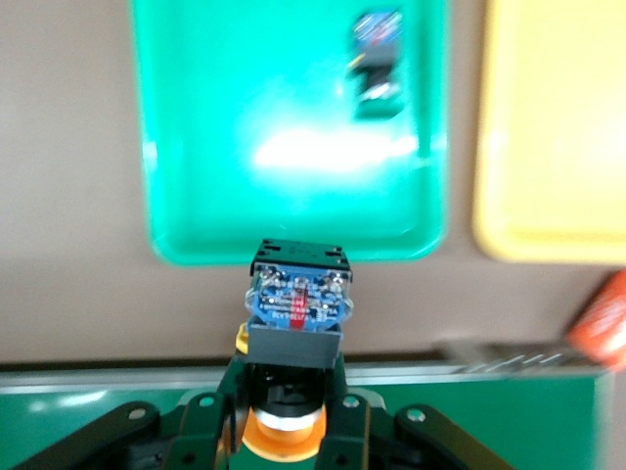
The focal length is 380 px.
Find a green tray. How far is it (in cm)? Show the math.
Position in the image: (261, 151)
Edges: (143, 132), (446, 132)
Span in pixels = 446 - 143 = 303 px
Actual span ~ 25.1 cm
Distance from the camera = focal length * actual span / span in pixels = 380 * 25.1 / 303 = 31.5 cm
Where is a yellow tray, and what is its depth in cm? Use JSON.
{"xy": [551, 195], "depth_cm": 33.6}
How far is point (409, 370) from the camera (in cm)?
29.8
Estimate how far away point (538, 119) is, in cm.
32.7
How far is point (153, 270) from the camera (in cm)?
35.2
